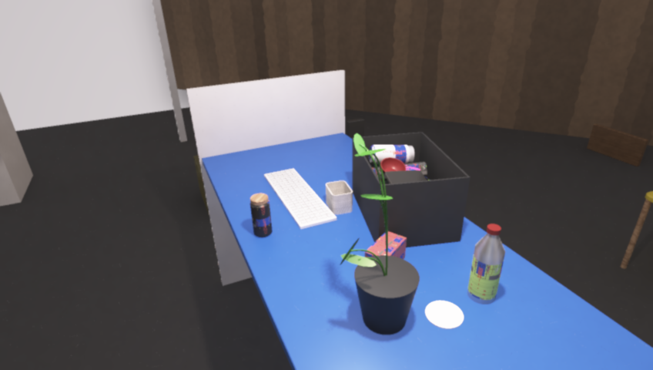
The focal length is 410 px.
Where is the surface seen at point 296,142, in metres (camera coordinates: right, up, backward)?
(-0.147, 0.213, -2.038)

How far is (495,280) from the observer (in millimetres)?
989

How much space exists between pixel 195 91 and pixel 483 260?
1354mm

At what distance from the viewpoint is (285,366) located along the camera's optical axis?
1.76 metres

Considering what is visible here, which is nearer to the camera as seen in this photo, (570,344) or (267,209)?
(570,344)

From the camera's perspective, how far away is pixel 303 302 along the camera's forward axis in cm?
104.2

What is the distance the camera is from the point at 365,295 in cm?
89.1

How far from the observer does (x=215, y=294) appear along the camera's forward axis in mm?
2171

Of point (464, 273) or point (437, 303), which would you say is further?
point (464, 273)

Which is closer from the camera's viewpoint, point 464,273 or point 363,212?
point 464,273

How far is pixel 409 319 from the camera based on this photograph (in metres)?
0.98

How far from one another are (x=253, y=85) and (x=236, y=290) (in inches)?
42.65

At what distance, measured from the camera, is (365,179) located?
1.31m

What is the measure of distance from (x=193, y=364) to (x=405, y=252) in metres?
1.16

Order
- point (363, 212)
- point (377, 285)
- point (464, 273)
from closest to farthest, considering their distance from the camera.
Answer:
point (377, 285) → point (464, 273) → point (363, 212)

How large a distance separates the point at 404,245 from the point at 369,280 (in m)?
0.29

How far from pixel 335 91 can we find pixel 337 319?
1305 mm

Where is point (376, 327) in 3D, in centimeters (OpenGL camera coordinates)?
(11.5, -32.6, -93.4)

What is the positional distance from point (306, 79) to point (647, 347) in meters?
1.57

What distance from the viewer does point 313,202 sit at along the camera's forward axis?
1.47m

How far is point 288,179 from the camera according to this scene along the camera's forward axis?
1.63 m

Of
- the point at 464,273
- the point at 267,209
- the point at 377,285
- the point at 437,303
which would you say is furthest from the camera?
the point at 267,209

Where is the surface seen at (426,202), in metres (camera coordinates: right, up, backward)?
(0.288, -0.050, -1.174)
